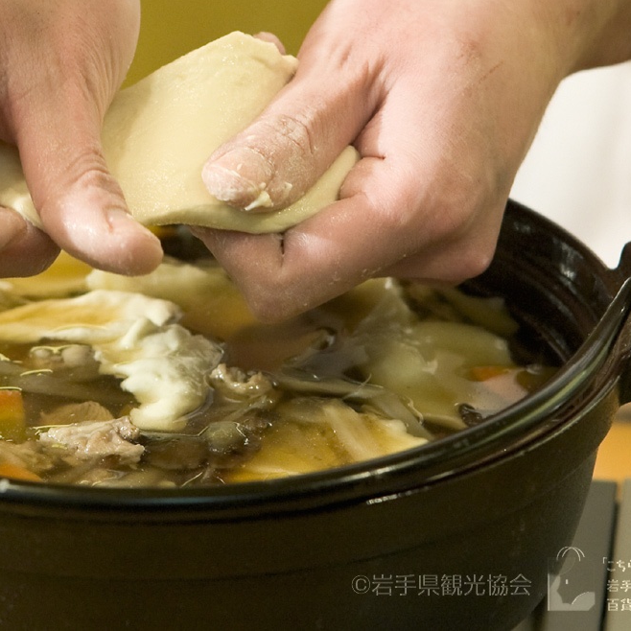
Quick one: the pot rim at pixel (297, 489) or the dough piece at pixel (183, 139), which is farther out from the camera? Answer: The dough piece.
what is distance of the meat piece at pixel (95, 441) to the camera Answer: 51 cm.
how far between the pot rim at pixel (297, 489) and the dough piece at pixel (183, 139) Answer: 14 cm.
